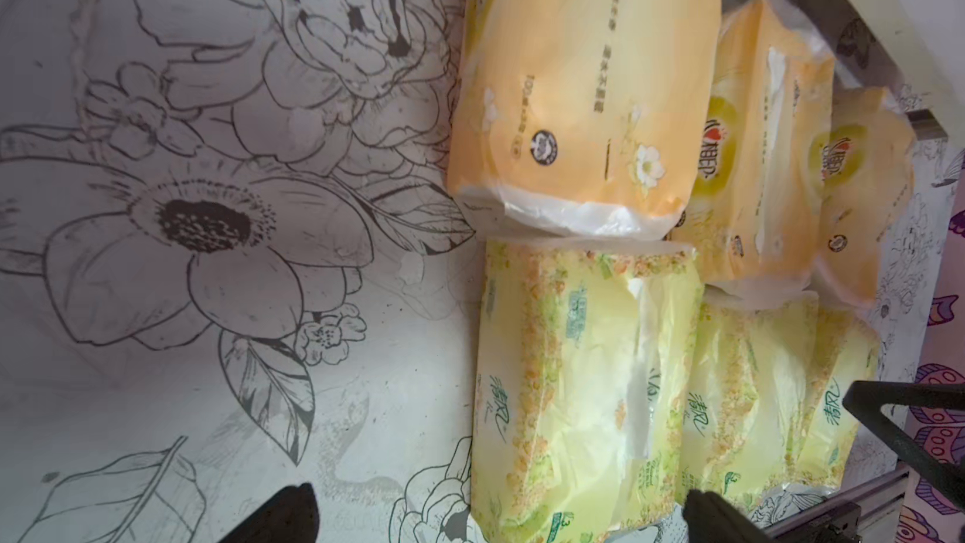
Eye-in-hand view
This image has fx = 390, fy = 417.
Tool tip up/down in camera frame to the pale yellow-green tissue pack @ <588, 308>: Up.
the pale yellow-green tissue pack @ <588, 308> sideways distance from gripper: Right: 32 mm.
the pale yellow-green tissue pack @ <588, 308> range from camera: 147 mm.
